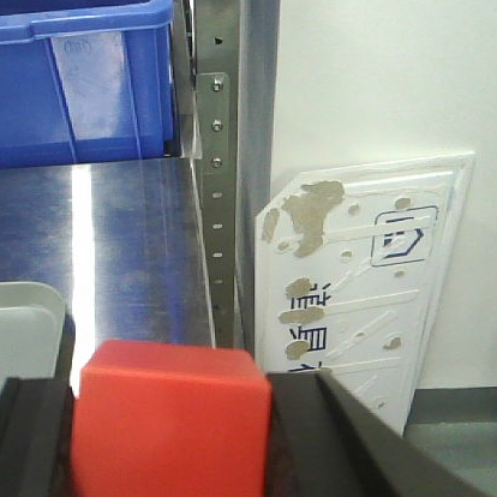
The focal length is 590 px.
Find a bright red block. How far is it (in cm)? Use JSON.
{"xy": [168, 449], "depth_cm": 9.6}
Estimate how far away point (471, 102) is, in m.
0.784
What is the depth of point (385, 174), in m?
0.840
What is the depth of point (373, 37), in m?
0.741
